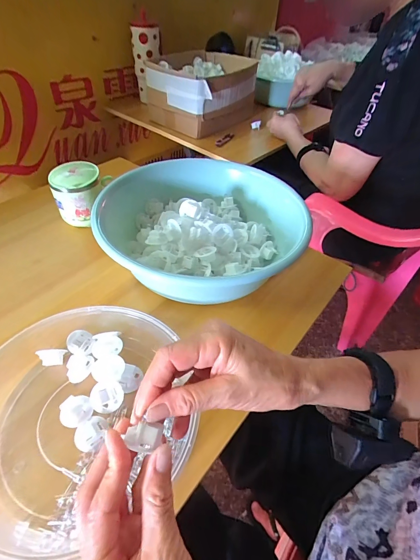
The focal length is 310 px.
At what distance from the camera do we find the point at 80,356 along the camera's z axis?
1.158 feet

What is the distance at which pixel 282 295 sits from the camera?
18.04 inches

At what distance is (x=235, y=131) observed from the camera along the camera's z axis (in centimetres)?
88.3

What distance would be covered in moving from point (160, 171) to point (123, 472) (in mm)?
462

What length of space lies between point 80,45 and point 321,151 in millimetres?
748

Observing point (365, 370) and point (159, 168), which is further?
point (159, 168)

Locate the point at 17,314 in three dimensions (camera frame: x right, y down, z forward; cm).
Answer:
(-26.9, 4.8, 42.6)

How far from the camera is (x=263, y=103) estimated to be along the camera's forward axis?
3.369 feet

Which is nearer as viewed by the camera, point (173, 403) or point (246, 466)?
point (173, 403)

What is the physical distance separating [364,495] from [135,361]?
0.29 m

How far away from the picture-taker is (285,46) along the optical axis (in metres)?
1.13

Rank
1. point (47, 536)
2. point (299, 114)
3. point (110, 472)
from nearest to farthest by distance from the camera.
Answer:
point (110, 472) → point (47, 536) → point (299, 114)

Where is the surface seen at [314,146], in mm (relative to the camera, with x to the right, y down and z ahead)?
(258, -331, 758)

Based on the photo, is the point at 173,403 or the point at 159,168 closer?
the point at 173,403

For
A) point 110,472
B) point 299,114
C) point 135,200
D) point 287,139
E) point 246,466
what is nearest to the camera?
point 110,472

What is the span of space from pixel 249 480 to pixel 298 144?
31.41 inches

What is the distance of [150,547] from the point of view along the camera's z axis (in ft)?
0.59

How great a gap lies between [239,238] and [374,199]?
1.335ft

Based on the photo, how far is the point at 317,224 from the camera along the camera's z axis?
745mm

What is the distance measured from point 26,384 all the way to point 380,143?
0.69 m

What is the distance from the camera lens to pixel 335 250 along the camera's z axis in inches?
31.81

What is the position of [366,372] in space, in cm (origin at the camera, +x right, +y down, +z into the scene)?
(14.4, 8.4, 28.0)

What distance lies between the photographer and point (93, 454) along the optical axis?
29.6 centimetres
